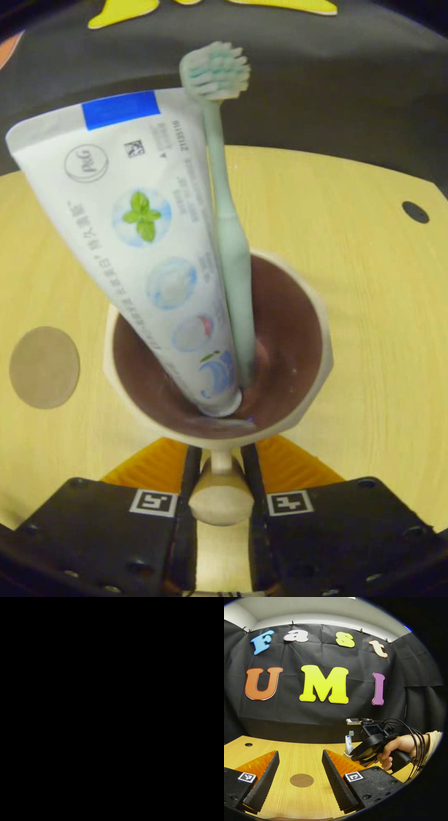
- measured depth of the spot at (x=250, y=673): 471mm.
- the light wood table near (x=296, y=752) depth estimate: 465mm.
- lens-to-spot at (x=287, y=764) distance: 340mm.
- distance the spot at (x=274, y=655) to the spot at (x=250, y=673): 246mm.
- line length the spot at (x=243, y=668) to the light wood table near (x=296, y=752): 777mm.
- camera range to the spot at (x=274, y=655): 538mm.
- the spot at (x=243, y=668) depth from viewpoint: 434mm.
- the spot at (x=247, y=656) distance from lens: 441mm.
